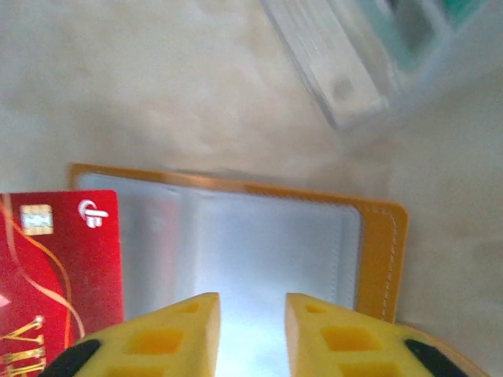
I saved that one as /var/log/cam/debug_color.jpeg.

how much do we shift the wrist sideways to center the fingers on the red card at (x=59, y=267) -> 0.073 m left to line up with the red card at (x=59, y=267).
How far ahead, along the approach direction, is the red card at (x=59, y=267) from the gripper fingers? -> Around 0.023 m forward.
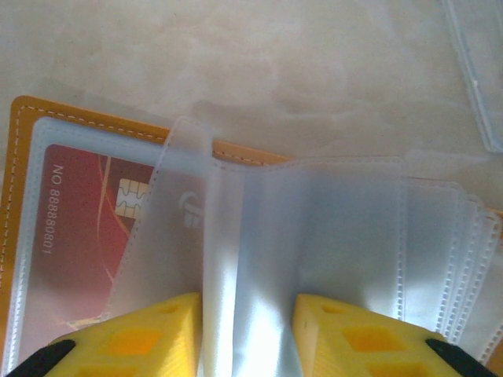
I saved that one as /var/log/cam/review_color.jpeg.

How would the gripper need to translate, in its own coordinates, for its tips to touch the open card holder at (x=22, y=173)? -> 0.070 m left, 0.037 m up and 0.018 m forward from the fingertips.
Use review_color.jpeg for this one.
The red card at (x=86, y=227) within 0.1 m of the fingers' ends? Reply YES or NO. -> YES.
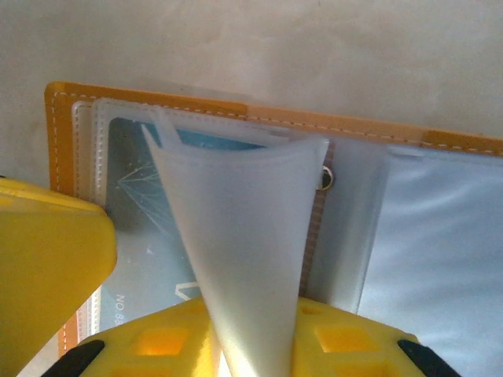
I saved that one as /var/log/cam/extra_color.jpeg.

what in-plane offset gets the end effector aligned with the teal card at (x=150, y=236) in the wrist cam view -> Move 0.031 m left and 0.020 m up to align with the teal card at (x=150, y=236).
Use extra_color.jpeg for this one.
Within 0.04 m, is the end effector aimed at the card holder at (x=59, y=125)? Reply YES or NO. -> NO.
